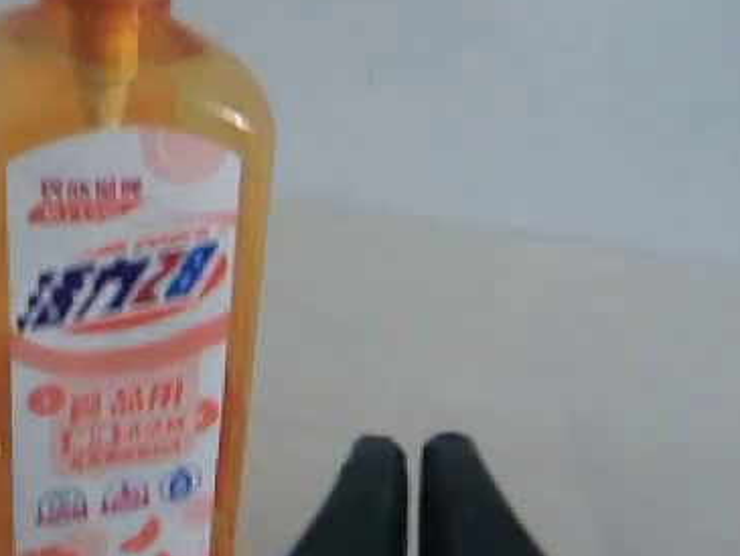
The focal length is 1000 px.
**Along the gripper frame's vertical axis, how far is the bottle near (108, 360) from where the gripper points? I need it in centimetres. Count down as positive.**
6.4

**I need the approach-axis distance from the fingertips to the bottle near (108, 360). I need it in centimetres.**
16.4

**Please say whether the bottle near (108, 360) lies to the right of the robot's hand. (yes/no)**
no

